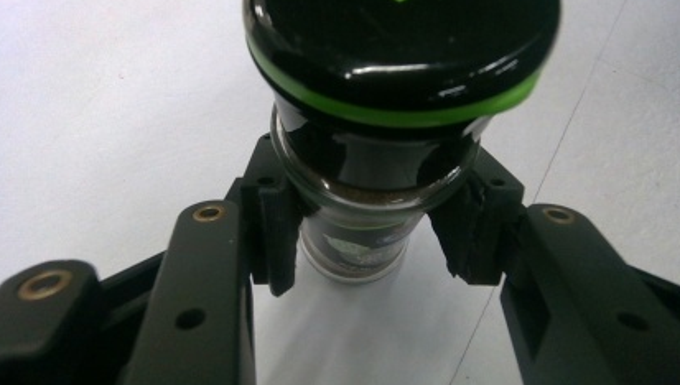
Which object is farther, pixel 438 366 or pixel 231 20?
pixel 231 20

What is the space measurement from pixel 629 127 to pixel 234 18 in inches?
8.10

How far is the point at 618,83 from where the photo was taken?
0.588 feet

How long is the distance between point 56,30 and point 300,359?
0.205 m

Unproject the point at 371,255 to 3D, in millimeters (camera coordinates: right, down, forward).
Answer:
(8, 17, 97)

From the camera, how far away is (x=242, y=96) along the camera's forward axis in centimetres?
17.1

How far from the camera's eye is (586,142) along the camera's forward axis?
16.4 cm

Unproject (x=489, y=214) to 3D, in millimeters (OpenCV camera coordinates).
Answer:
(31, 5, 75)

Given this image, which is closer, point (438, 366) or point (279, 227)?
point (279, 227)

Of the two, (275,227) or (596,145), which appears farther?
(596,145)

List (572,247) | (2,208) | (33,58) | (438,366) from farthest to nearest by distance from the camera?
(33,58) → (2,208) → (438,366) → (572,247)

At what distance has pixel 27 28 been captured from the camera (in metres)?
0.185

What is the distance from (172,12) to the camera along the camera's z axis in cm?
19.3

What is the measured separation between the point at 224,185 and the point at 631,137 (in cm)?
18.8

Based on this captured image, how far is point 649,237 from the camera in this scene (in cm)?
14.6

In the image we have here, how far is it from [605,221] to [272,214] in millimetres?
146

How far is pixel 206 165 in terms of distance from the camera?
0.510 feet

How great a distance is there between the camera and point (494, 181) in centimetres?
7.8

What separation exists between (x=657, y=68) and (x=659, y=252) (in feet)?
0.341

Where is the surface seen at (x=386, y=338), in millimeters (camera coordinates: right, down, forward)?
(17, 52, 128)

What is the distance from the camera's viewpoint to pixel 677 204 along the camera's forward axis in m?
0.152

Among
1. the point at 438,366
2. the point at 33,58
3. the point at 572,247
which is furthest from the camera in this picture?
the point at 33,58

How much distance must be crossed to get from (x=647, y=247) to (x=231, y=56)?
206 mm
